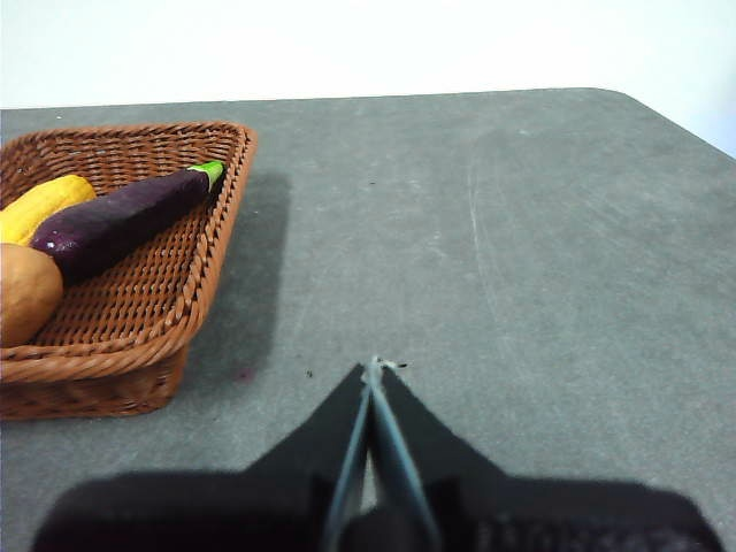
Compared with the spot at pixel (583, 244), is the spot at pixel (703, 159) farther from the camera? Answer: Yes.
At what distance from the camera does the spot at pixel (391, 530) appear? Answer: 8.7 centimetres.
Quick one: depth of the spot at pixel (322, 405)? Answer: 10.4 centimetres.
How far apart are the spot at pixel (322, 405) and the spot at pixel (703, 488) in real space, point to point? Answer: 21.6 centimetres.
